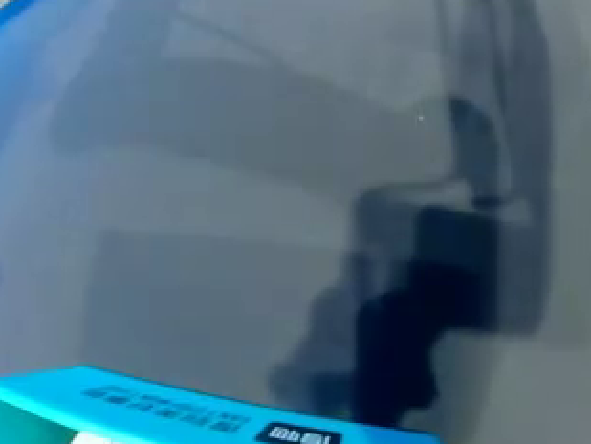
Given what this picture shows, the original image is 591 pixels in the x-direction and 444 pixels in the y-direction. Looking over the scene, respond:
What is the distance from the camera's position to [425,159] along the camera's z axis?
0.357 m

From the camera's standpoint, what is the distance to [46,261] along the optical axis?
0.412m

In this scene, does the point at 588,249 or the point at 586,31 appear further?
the point at 586,31

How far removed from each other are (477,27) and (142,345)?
0.484 meters

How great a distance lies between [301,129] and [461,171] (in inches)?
6.10

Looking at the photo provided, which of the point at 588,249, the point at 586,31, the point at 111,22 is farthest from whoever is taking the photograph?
the point at 111,22

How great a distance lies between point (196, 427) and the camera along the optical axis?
0.244 metres

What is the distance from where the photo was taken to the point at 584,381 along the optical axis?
0.911 ft

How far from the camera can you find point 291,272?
352mm

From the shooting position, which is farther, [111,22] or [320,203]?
[111,22]

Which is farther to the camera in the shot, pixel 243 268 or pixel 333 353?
pixel 243 268

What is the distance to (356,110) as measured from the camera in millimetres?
382

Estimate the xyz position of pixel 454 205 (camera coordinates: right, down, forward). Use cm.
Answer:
(13.9, -1.9, 34.2)

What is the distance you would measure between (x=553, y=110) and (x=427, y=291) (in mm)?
240

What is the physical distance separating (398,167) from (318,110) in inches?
3.85

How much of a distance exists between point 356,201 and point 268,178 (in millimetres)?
85

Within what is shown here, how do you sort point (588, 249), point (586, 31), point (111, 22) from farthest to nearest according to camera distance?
1. point (111, 22)
2. point (586, 31)
3. point (588, 249)

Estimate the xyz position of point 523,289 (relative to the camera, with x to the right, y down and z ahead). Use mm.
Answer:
(199, 52, 312)

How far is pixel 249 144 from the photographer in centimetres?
39.2

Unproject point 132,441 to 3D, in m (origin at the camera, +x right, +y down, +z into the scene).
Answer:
(-0.103, 0.122, 0.203)

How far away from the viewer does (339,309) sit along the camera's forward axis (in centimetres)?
33.6

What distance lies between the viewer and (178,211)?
38.9 centimetres

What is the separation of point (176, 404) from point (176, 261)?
0.448 ft
